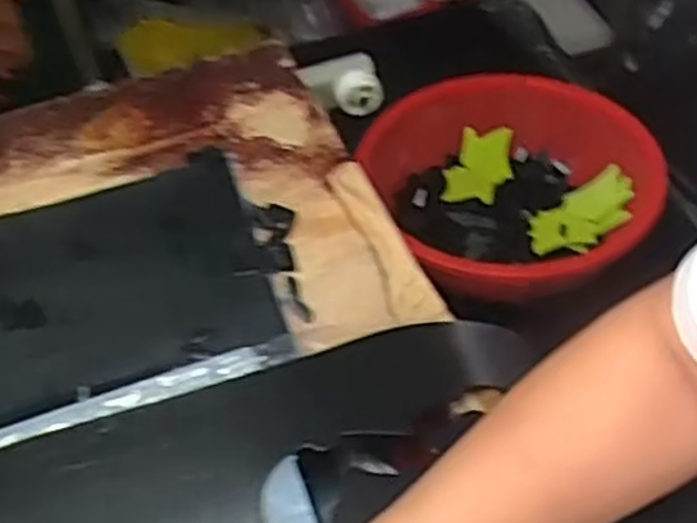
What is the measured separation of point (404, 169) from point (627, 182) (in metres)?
0.329

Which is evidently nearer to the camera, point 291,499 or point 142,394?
point 291,499

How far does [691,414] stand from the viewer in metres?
0.404

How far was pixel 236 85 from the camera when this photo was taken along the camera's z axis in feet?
2.714

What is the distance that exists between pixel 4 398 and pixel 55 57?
1.384m

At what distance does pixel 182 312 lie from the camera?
635 mm

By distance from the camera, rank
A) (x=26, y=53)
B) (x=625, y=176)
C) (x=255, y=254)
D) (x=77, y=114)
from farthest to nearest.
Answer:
(x=26, y=53) → (x=625, y=176) → (x=77, y=114) → (x=255, y=254)

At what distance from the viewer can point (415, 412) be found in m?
0.531

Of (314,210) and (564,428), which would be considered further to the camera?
(314,210)

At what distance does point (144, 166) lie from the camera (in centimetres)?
76.9

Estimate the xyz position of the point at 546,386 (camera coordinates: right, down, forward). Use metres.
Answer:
(0.096, 0.061, 0.421)

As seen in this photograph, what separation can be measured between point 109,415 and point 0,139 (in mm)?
379

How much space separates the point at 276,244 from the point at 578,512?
355 mm

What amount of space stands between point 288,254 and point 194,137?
178mm

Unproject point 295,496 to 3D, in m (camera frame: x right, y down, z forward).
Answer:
(-0.030, 0.132, 0.485)

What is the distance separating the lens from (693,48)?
6.265 ft

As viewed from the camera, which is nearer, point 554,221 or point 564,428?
point 564,428

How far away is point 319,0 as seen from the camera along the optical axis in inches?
76.11

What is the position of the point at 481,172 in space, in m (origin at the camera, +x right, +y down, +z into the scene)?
(0.202, -0.135, 1.321)

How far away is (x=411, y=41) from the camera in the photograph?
161.3cm

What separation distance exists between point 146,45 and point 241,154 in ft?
3.867

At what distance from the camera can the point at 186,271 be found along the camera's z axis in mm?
667

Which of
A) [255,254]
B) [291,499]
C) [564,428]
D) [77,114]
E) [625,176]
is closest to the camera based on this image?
[564,428]
